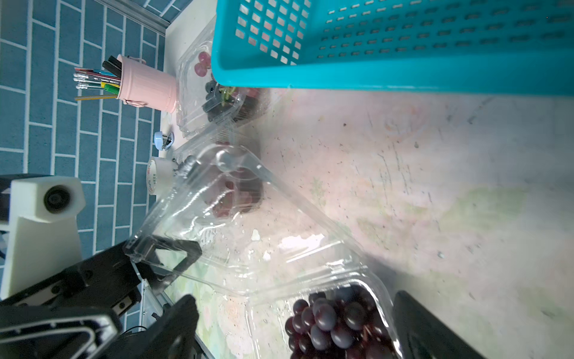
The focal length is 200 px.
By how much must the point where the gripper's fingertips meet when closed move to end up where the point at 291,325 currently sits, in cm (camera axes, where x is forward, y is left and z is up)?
(11.7, -0.3, -8.8)

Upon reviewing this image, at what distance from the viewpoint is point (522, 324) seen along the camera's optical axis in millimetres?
137

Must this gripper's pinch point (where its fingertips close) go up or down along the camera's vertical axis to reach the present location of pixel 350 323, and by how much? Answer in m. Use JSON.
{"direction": "down", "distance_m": 0.053}

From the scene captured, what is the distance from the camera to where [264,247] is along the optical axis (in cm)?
30.1

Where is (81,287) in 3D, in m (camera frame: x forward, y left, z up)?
(0.169, 0.174, -0.081)

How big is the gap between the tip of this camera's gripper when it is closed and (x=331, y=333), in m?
0.10

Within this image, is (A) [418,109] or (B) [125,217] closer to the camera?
(A) [418,109]

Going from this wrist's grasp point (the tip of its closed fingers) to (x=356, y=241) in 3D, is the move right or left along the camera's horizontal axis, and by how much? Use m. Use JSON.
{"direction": "right", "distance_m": 0.071}

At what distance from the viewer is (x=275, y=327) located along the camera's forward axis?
28.2 cm

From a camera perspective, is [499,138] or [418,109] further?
[418,109]

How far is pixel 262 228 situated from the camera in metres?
0.30

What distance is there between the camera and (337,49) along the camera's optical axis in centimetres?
22.8

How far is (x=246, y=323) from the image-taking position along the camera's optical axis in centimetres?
32.3

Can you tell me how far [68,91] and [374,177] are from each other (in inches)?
29.52

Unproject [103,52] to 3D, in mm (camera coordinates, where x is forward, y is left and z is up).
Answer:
(555, 508, 338)

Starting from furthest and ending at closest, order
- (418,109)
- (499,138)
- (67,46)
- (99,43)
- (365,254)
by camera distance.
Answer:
1. (99,43)
2. (67,46)
3. (365,254)
4. (418,109)
5. (499,138)

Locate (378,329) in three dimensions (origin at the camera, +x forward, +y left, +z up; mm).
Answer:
(156, -70, -104)

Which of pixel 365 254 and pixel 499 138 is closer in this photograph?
pixel 499 138

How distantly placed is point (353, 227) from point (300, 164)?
0.323 ft

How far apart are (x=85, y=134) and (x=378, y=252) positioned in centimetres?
74.8

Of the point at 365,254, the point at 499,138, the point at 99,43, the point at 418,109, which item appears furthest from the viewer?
the point at 99,43

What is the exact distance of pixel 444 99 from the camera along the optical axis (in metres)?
0.17

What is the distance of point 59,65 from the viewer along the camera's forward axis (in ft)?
1.64

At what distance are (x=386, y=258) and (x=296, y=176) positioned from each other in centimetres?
13.5

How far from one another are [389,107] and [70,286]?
31.8 centimetres

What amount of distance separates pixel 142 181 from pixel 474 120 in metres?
0.79

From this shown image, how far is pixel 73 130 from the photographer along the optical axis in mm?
527
